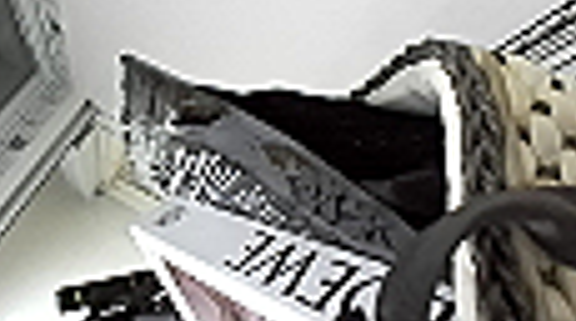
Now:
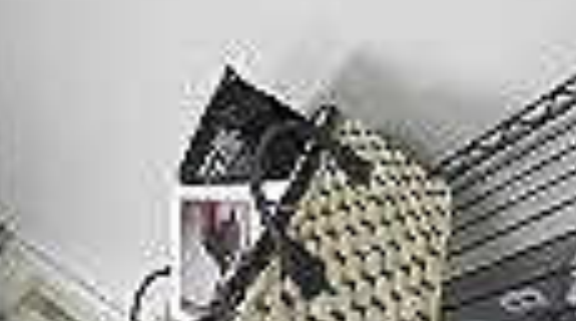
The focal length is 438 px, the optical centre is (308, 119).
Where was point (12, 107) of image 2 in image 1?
out of view
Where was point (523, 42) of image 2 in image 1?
out of view
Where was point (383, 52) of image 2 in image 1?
out of view
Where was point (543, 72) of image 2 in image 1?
out of view
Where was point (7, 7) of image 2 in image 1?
out of view
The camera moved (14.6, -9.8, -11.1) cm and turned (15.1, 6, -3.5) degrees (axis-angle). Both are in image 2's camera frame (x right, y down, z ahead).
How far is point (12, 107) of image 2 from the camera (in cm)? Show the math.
Same point in image 1: out of view, so can't triangulate
Depth ≈ 101.4 cm
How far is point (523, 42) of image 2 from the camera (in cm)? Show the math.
Same point in image 1: out of view, so can't triangulate
Depth ≈ 48.7 cm
